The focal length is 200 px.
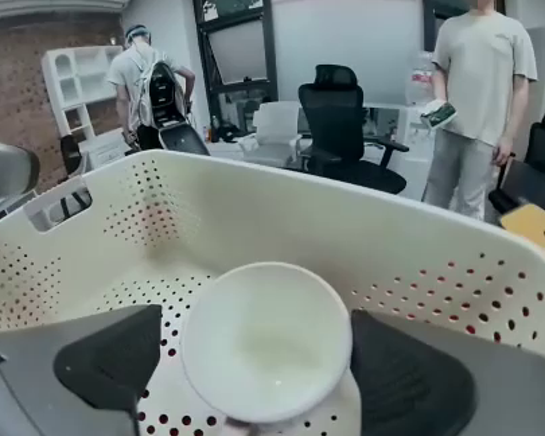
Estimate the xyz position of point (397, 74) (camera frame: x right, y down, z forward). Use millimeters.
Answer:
(1339, -1474, 1699)

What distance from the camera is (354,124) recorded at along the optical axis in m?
1.325

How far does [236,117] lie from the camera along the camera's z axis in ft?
8.472

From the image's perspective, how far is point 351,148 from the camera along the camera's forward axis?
1.392m

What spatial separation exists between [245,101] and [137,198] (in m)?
2.661

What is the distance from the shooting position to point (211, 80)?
7.566 ft

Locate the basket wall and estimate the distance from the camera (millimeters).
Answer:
(362, 213), 106 millimeters

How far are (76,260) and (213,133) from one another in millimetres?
2704

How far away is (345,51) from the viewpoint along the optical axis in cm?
173.7

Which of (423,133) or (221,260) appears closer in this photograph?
(221,260)

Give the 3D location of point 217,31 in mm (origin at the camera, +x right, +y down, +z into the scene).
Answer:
(-636, -2318, 1919)

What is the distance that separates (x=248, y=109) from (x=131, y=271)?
106.25 inches

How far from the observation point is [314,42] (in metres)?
1.765

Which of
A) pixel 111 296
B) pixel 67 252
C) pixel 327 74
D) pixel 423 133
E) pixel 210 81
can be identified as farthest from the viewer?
pixel 210 81

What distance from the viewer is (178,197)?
0.209 metres

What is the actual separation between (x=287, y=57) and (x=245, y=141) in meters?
1.131

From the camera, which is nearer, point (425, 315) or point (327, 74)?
point (425, 315)

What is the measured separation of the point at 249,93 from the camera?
2.335m
